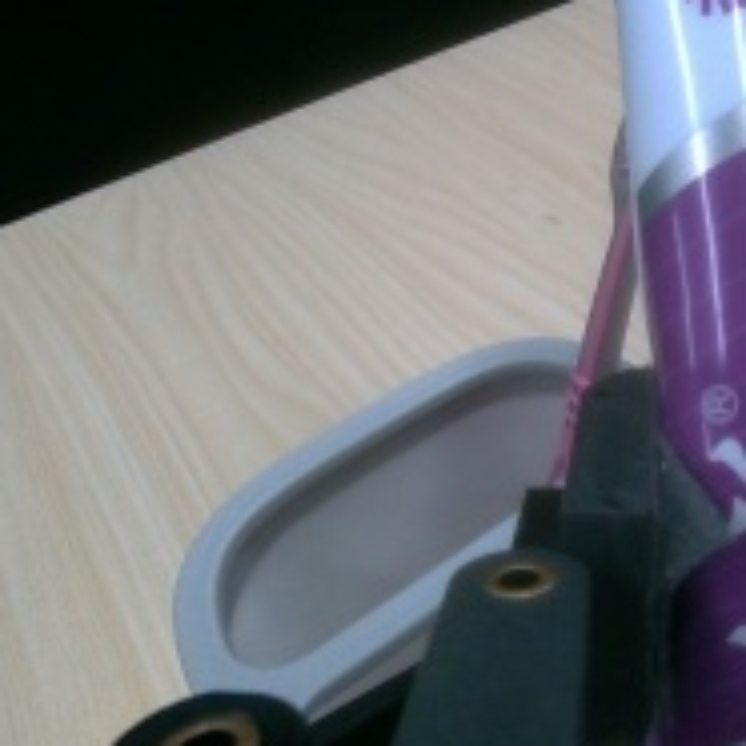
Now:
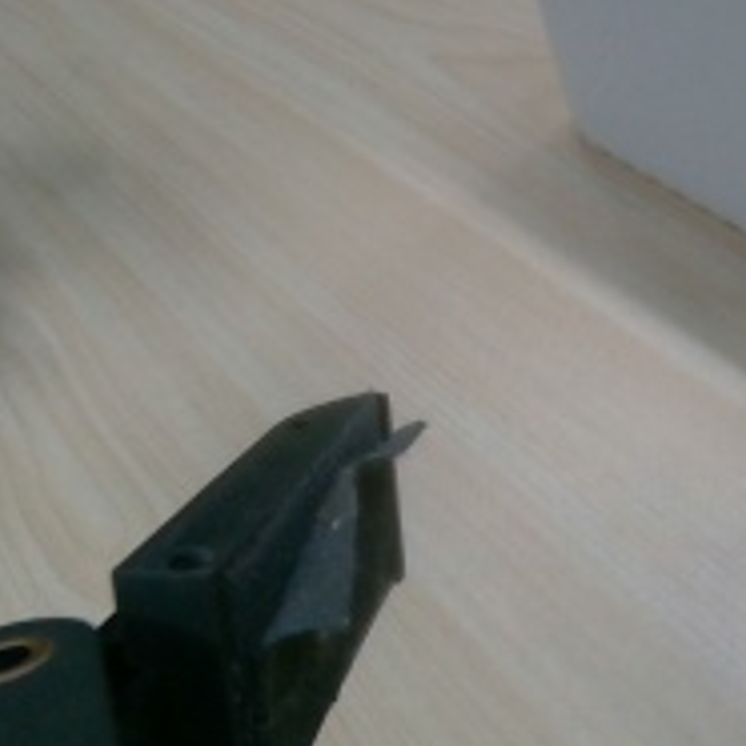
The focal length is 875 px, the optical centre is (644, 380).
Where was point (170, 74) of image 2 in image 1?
[14, 499]
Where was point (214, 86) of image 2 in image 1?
[53, 539]
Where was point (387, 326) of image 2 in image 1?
out of view
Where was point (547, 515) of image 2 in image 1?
out of view
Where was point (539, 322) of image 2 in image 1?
out of view
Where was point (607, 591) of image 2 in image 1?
out of view
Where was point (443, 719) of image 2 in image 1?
out of view
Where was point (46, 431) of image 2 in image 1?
out of view
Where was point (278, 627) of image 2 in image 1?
on the gripper
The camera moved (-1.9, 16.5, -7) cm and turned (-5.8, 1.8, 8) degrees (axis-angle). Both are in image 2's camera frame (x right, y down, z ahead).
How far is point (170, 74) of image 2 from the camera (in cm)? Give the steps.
Same point in image 1: (14, 499)
Lens distortion: small
With the camera's turn undone = (14, 499) rotated by (5.8, -1.8, -8) degrees = (-3, 501)
Shift in y = 501 − 74 = 427 px
Pixels from centre = 501 − 380 = 121 px
Depth = (focal length × move down − pixels from centre × move ahead) / shift = (875 × 16.5 − 121 × (-7)) / 427 = (14437.5 − (-847)) / 427 = 15284.5 / 427 = 35.8 cm
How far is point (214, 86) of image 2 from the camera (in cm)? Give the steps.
Same point in image 1: (53, 539)
Lens distortion: small
With the camera's turn undone = (53, 539) rotated by (5.8, -1.8, -8) degrees = (45, 534)
Shift in y = 534 − 86 = 448 px
Pixels from centre = 534 − 380 = 154 px
Depth = (focal length × move down − pixels from centre × move ahead) / shift = (875 × 16.5 − 154 × (-7)) / 448 = (14437.5 − (-1078)) / 448 = 15515.5 / 448 = 34.6 cm
